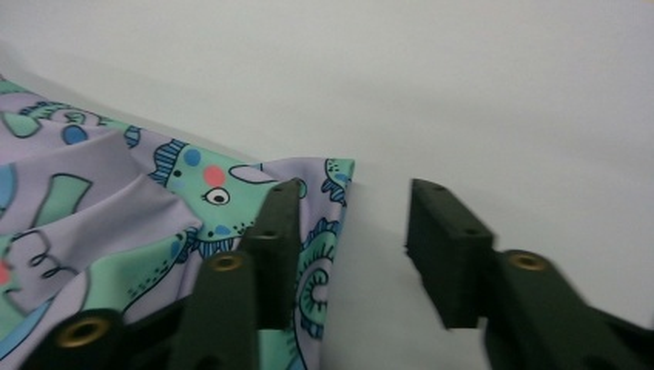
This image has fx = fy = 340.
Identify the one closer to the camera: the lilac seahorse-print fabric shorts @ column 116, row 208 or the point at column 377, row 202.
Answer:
Pretty sure it's the lilac seahorse-print fabric shorts @ column 116, row 208.
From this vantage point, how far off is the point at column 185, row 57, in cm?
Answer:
It's 18.2 cm away.
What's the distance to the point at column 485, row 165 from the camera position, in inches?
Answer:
I'd say 5.4 in.
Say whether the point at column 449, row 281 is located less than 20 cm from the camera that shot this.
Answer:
yes
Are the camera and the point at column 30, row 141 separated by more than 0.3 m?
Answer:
no
